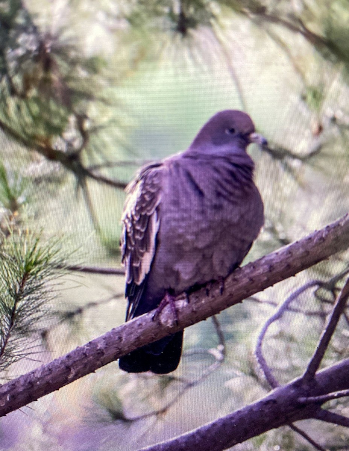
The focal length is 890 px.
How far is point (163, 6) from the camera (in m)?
0.95
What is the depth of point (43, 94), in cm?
98.9
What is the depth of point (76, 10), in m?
0.96
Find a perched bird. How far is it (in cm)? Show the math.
Location: (188, 225)
Opposite edges: (128, 371), (236, 111)
Apparent size = √((236 − 128)² + (371 − 111)²) = 282 px
True size ≈ 30.0 cm
Depth = focal length × true size / apparent size = 890 × 30.0 / 282 = 94.7 cm
